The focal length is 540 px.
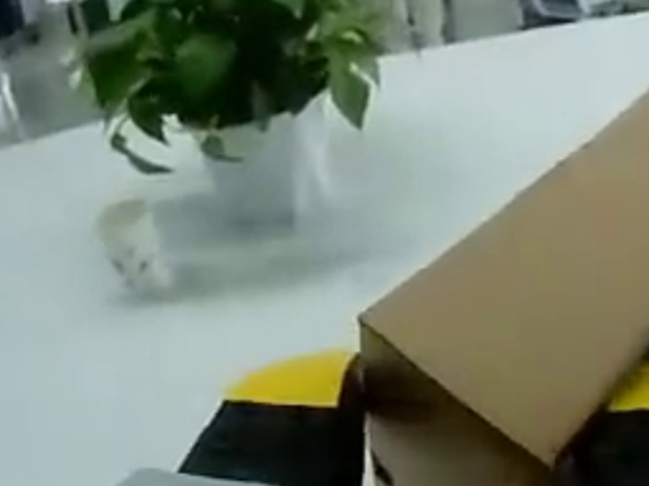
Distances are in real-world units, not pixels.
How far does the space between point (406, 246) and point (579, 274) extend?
412 millimetres

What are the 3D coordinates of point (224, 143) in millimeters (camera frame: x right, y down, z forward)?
(-96, -90, 499)

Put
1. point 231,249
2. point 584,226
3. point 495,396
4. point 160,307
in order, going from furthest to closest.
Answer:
point 231,249
point 160,307
point 584,226
point 495,396

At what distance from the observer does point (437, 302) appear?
0.098 meters

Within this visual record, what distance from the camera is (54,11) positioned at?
4813 millimetres

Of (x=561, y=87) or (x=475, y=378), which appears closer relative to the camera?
(x=475, y=378)

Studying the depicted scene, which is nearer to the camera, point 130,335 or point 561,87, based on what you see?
point 130,335

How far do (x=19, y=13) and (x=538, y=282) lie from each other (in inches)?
247.86

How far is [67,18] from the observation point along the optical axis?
4.816m

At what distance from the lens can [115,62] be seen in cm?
40.5

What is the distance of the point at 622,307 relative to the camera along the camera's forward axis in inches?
3.53

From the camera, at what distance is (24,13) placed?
482.7 cm

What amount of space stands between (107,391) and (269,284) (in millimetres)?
186

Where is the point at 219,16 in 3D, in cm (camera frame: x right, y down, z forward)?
(-10.1, -19.5, 44.6)

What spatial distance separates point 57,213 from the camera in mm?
766

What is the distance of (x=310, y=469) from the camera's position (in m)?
0.083

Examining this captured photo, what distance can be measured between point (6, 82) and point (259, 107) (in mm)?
5465

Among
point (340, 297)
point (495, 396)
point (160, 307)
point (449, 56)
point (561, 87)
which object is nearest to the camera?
point (495, 396)

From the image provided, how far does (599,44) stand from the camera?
2.823 feet

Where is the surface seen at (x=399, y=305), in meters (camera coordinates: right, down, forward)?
(0.014, 0.012, 0.100)

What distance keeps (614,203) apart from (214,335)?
1.328ft

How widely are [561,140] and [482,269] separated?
0.572m

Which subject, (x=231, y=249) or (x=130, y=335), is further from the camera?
(x=231, y=249)
